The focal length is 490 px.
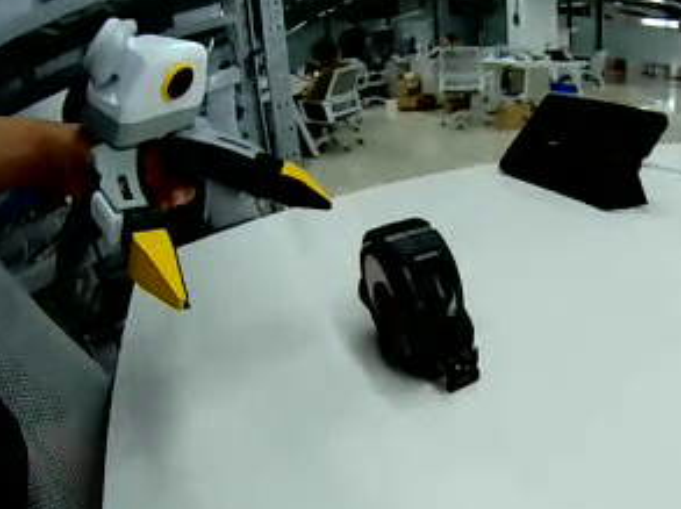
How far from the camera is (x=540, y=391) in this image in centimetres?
26.6

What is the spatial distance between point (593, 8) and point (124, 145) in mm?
6257

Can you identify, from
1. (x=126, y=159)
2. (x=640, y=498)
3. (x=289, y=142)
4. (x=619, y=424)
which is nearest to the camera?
(x=640, y=498)

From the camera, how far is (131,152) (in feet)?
1.001

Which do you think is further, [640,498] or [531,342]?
[531,342]

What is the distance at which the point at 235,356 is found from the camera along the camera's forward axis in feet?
1.220

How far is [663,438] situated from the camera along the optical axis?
0.687 feet

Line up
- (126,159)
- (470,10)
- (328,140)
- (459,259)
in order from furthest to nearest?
(470,10)
(328,140)
(459,259)
(126,159)

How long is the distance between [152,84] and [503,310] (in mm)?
296

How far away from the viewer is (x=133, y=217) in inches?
10.86

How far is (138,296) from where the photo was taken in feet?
1.752

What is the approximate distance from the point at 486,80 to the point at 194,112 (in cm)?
506.7

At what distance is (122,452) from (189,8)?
1.516 metres

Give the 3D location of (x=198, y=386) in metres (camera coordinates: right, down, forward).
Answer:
(-0.108, 0.091, 0.345)

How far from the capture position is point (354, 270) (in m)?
0.464

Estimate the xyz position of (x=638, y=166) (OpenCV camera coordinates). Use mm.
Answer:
(339, -119, 500)

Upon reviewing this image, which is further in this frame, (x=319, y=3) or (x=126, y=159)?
(x=319, y=3)

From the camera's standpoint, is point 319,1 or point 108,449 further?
point 319,1

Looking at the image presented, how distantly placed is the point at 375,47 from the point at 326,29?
0.656 m

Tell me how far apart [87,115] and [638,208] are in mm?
570

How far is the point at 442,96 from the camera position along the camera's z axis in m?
5.020

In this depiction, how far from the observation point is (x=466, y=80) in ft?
15.792

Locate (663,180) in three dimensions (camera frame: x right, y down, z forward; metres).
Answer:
(0.456, -0.129, 0.604)
